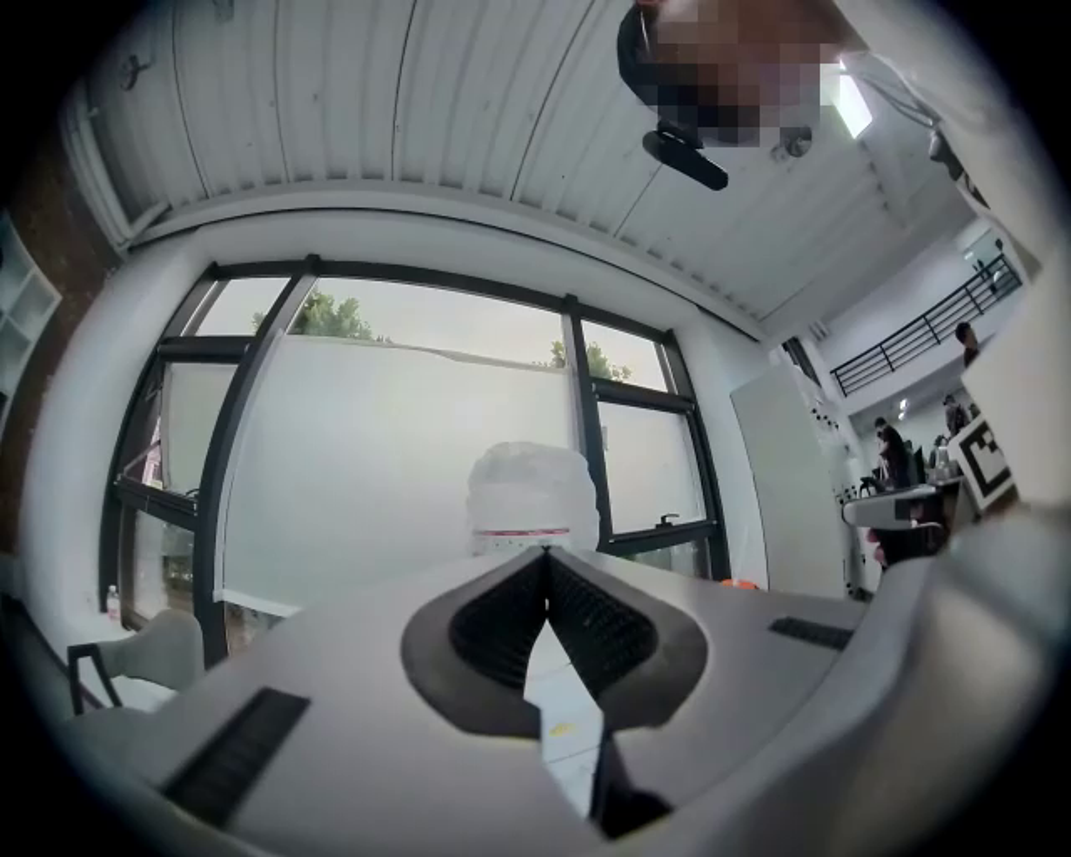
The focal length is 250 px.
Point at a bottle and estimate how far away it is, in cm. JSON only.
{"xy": [529, 496], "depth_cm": 42.1}
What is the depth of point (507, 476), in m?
0.43
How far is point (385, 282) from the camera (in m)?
1.22
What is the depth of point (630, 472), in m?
1.24
